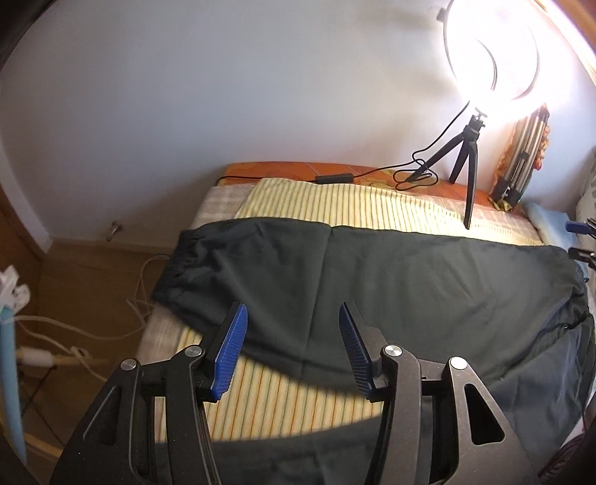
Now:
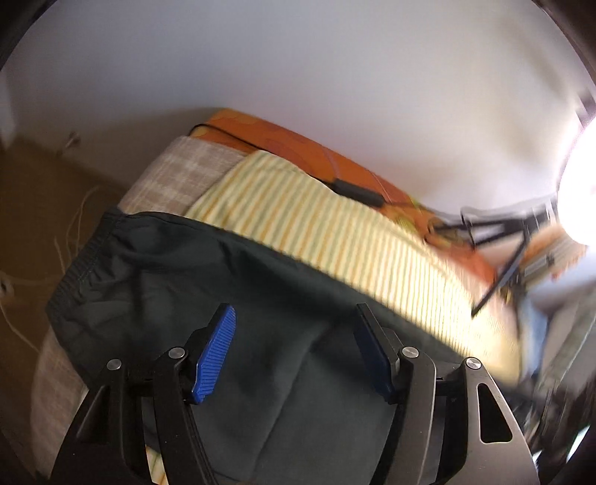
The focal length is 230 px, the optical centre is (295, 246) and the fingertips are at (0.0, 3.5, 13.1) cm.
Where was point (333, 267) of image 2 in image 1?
[327, 221]
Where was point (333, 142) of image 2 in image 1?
[309, 157]
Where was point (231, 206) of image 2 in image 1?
[256, 210]
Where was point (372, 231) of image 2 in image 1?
[350, 195]
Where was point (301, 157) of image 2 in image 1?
[291, 173]
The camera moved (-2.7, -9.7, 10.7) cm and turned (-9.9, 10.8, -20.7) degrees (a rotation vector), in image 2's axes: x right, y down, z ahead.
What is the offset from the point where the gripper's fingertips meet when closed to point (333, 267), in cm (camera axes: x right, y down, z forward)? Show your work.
Match in image 1: (327, 221)
Lens distortion: small
With the camera's turn undone = (327, 221) rotated by (9.9, -10.8, 20.7) degrees = (299, 186)
Disparity in y = 186 − 267 = -81 px
Pixels from centre = 186 − 246 = -60 px
Depth = (focal length × move down − pixels from centre × move ahead) / disparity = (230 × (-9.7) − (-60) × 10.7) / (-81) = (-2231 − (-642)) / (-81) = -1589 / (-81) = 19.6 cm
Right of the camera = (x − centre x) × depth / focal length = (333 − 295) × 19.6 / 230 = 3.2 cm
Down from the camera = (y − centre y) × depth / focal length = (267 − 246) × 19.6 / 230 = 1.8 cm
From the fingertips = (right, down, depth) − fingertips = (3.2, 1.8, 19.6) − (0.0, 3.5, 13.1) = (3.2, -1.7, 6.5) cm
Between the fingers? no
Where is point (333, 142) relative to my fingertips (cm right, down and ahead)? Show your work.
Match in image 1: (309, 157)
Lens distortion: small
With the camera's turn undone = (309, 157) rotated by (9.9, -10.8, 20.7) degrees = (306, 113)
Disparity in y = 113 − 142 = -29 px
Pixels from centre = 113 − 246 = -133 px
Depth = (focal length × move down − pixels from centre × move ahead) / disparity = (230 × (-9.7) − (-133) × 10.7) / (-29) = (-2231 − (-1423.1)) / (-29) = -807.9 / (-29) = 27.9 cm
Right of the camera ≈ 4.9 cm
Down from the camera ≈ -13.8 cm
From the fingertips = (right, down, depth) − fingertips = (4.9, -13.8, 27.9) − (0.0, 3.5, 13.1) = (4.9, -17.3, 14.8) cm
Between the fingers? no
